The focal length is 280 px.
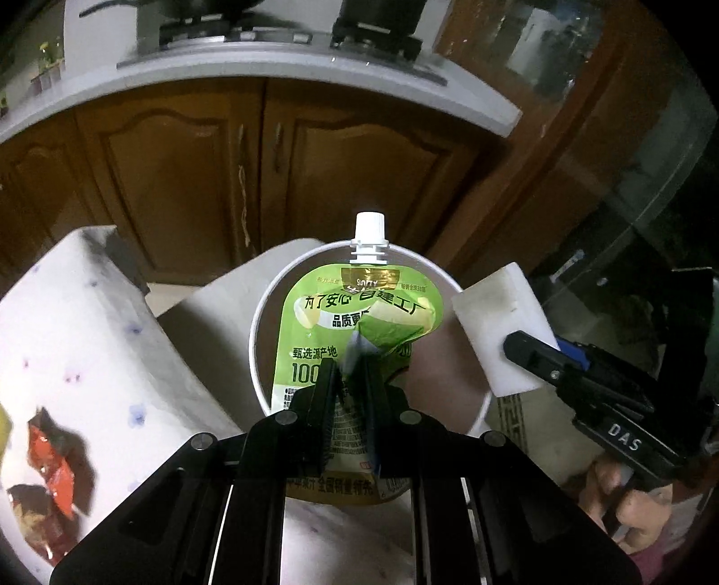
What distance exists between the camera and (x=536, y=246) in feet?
1.840

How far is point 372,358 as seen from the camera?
0.109m

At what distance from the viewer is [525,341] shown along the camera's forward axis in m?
0.137

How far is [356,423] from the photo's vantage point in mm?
105

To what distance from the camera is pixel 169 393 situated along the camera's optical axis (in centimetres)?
17.0

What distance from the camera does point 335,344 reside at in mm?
117

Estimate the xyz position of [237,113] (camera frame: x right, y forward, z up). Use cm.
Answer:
(-20.2, 39.6, 33.2)

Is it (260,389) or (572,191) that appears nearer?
(260,389)

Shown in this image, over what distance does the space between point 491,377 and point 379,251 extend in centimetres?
12.0

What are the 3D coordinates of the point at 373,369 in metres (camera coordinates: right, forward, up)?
(0.010, 0.101, -0.028)

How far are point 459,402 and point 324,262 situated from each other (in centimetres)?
17.6

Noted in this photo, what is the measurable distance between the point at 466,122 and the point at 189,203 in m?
0.642

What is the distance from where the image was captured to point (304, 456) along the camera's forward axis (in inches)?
2.56

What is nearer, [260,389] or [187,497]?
[187,497]

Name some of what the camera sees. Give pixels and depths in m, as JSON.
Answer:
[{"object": "pale round bin", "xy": [265, 310], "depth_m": 0.201}, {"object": "green spouted drink pouch", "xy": [359, 324], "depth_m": 0.115}]

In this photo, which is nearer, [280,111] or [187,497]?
[187,497]

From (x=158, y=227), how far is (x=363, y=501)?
0.791 metres

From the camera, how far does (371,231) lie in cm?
13.7
